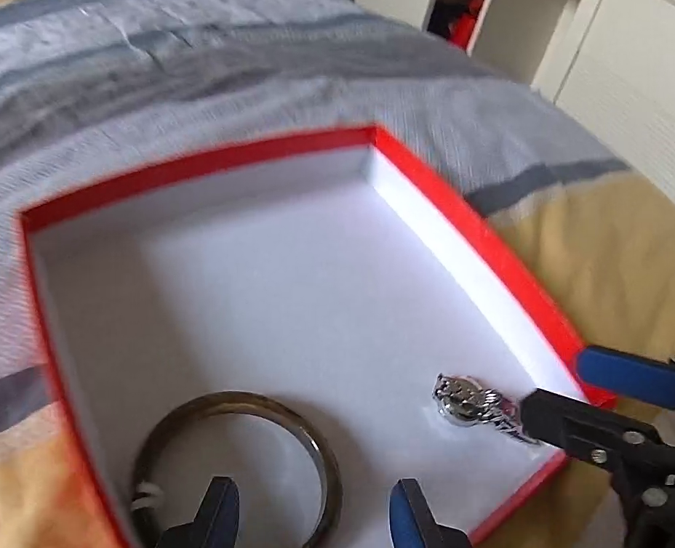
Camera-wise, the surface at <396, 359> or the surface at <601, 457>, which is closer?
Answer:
the surface at <601, 457>
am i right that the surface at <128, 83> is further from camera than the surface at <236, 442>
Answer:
yes
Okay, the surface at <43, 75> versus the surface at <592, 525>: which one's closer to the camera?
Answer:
the surface at <592, 525>
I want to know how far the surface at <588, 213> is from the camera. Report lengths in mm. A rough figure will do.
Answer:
~332 mm
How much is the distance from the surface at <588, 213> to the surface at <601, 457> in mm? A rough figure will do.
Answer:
~273 mm
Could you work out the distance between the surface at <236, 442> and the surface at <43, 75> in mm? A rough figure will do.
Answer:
~450 mm
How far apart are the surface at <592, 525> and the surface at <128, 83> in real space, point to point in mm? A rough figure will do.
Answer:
~463 mm
